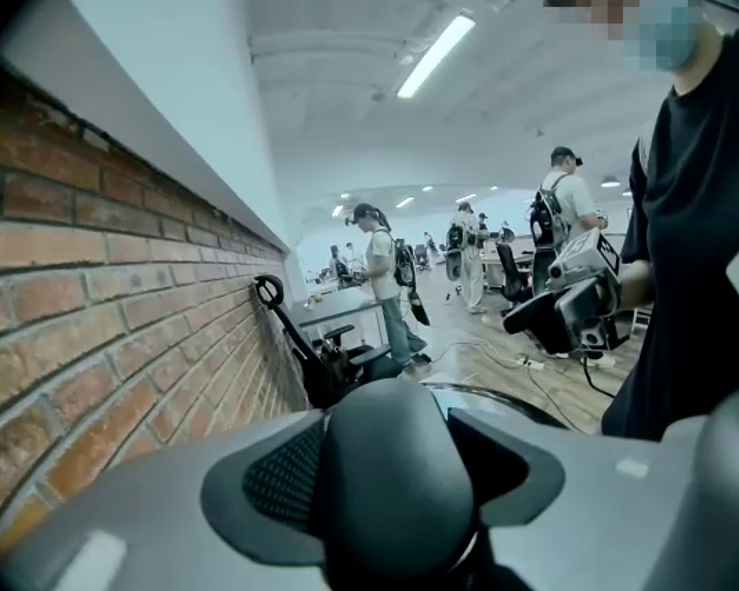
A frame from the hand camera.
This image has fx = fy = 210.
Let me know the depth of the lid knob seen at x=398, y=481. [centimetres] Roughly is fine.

Seen from the camera, the lid knob seen at x=398, y=481 lies at a depth of 7 cm.

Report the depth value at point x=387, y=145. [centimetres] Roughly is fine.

Point x=387, y=145 is at a depth of 271 cm.

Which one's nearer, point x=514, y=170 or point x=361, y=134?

Comparing point x=514, y=170 with point x=361, y=134, the nearer to the camera is point x=361, y=134.

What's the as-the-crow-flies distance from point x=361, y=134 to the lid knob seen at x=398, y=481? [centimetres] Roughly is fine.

The Euclidean distance from point x=361, y=134 to the lid knob seen at x=398, y=481 measures 346 cm.

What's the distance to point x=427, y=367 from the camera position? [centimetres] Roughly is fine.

Seen from the camera, point x=427, y=367 lies at a depth of 206 cm.

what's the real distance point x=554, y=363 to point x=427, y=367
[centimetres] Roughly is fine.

A string stretched from point x=554, y=363 to point x=427, y=367 would measure 132 cm.

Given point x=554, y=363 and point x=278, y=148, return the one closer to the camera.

Comparing how far point x=554, y=363 and point x=278, y=148 are from the camera, the nearer is point x=554, y=363.

